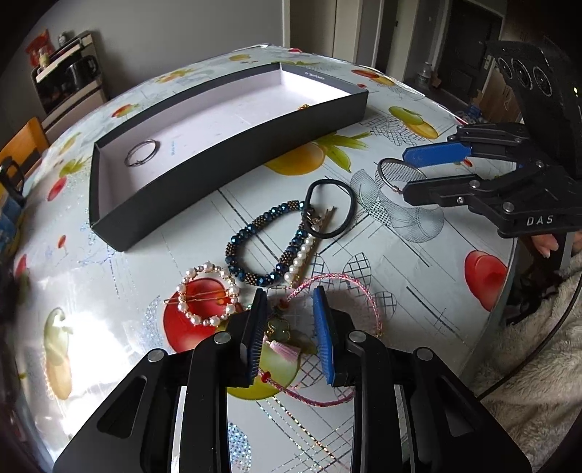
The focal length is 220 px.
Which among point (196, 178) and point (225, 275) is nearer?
point (225, 275)

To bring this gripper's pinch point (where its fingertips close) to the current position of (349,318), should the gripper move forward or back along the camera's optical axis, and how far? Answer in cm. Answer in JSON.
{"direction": "back", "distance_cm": 4.1}

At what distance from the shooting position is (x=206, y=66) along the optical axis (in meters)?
0.417

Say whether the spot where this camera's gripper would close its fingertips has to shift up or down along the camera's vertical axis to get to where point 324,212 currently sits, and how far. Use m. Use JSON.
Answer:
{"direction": "up", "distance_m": 0.055}

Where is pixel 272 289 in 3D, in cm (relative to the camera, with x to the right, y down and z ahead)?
(-1.1, 3.0, 13.2)

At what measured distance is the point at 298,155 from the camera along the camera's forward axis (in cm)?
19.7

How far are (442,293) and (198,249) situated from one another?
0.569ft

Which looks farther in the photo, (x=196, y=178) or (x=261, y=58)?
(x=261, y=58)

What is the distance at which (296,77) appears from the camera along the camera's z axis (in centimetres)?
26.7

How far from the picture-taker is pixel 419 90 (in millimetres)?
2211

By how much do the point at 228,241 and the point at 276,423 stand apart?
12.0 cm

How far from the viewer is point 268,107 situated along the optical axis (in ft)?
0.806

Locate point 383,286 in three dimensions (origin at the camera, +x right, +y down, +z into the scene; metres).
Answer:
(0.058, 0.029, 0.132)

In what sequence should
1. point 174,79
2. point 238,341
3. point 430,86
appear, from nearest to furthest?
point 238,341, point 174,79, point 430,86

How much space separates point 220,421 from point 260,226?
0.128 meters

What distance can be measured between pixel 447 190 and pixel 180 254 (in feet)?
0.594

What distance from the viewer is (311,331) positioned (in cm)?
11.9

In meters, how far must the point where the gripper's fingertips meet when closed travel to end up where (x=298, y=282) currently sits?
0.011

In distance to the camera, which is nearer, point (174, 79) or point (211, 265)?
point (211, 265)

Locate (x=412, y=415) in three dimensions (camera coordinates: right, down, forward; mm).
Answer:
(38, 54, 46)

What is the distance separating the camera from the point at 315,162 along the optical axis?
0.629 ft

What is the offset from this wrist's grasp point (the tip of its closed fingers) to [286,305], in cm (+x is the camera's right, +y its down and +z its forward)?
(-0.3, 0.3, -0.3)

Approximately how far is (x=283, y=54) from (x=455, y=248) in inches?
23.55

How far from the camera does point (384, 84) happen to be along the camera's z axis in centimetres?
32.5

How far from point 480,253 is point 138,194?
270mm

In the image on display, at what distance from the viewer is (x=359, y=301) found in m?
0.127

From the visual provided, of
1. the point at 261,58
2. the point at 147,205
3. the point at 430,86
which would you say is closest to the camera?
the point at 147,205
